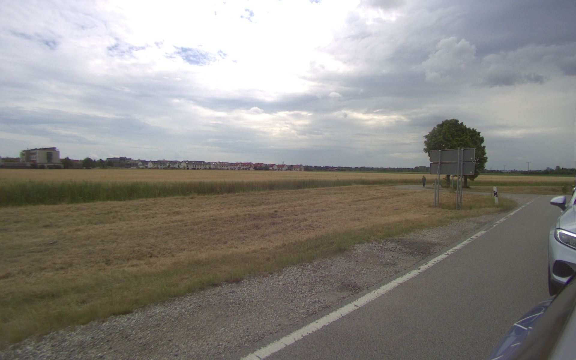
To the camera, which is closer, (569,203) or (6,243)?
(569,203)

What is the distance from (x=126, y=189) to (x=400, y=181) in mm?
43383

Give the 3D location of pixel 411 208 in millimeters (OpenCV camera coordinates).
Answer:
(6173, 1468, 14440)

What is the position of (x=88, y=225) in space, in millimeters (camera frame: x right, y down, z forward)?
(-5730, 1382, 8717)

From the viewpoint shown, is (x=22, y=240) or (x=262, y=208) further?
(x=262, y=208)

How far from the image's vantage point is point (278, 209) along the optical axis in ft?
42.5

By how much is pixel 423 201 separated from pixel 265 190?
11.3 metres

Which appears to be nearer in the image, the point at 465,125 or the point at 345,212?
the point at 345,212

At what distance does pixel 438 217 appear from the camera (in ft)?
34.3

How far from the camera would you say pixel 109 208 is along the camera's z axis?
37.9 feet

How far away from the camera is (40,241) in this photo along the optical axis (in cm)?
645

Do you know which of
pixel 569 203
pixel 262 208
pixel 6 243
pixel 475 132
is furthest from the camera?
pixel 475 132

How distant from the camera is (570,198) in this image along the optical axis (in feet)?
14.2

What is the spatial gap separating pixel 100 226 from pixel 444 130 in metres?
36.8

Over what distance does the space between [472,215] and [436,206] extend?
3.96 m

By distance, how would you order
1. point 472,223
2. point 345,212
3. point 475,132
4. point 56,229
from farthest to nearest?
point 475,132
point 345,212
point 472,223
point 56,229

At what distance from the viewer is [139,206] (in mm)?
12558

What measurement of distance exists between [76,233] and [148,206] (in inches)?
224

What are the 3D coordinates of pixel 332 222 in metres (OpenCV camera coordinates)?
(1.55, 1.43, 9.58)

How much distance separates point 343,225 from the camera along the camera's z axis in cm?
904

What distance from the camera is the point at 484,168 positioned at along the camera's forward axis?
39682 mm

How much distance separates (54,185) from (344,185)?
85.5 ft

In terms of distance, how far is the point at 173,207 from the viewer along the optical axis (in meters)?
12.8
